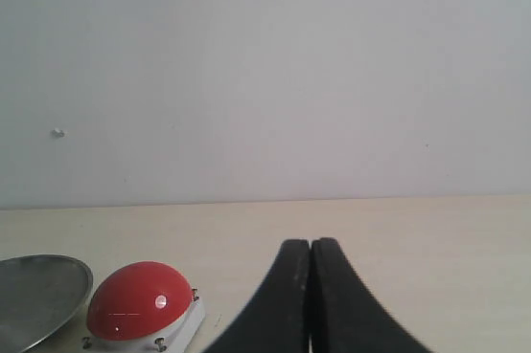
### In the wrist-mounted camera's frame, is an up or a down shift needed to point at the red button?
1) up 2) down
2) down

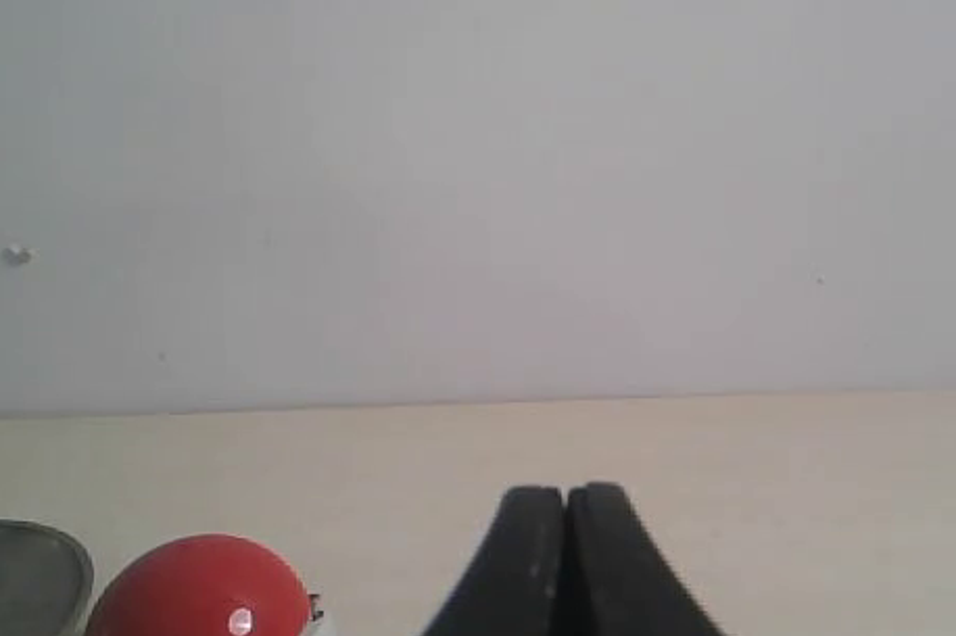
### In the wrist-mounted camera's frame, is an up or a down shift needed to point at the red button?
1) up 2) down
2) down

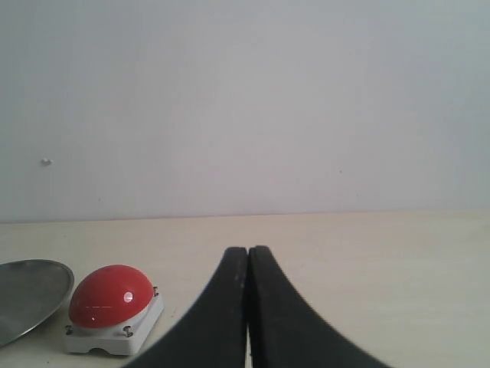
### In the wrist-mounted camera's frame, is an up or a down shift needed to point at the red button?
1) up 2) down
2) down

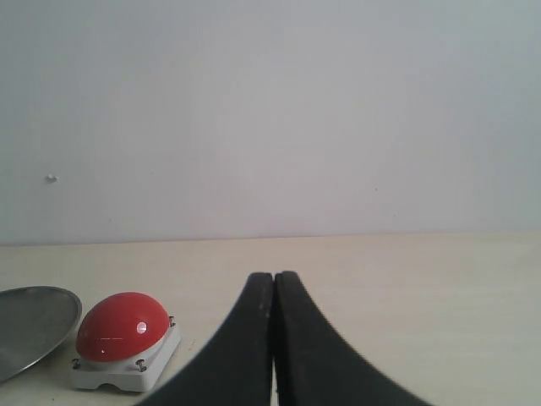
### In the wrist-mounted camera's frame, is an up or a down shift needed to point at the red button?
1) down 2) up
1) down

